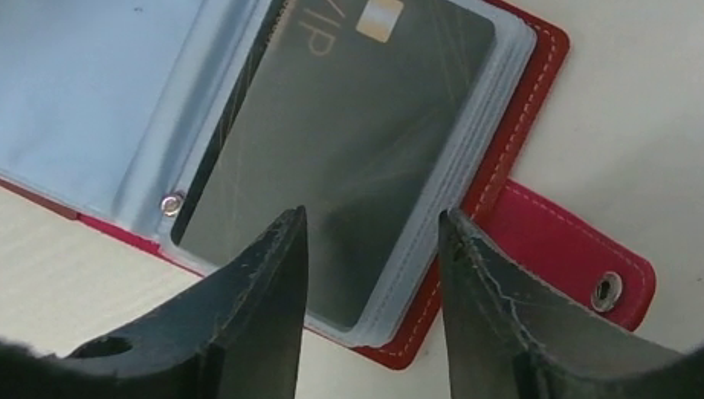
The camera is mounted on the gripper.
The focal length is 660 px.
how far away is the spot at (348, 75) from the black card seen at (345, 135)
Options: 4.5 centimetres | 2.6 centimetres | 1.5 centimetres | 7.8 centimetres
1.5 centimetres
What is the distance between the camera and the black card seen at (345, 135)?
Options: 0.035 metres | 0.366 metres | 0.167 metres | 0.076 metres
0.167 metres
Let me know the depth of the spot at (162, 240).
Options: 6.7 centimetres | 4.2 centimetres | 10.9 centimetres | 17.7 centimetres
17.7 centimetres
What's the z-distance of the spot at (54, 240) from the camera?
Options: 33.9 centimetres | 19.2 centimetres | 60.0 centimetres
19.2 centimetres
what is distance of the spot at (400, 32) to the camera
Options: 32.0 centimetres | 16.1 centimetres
16.1 centimetres
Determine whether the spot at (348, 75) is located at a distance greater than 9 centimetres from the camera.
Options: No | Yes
Yes
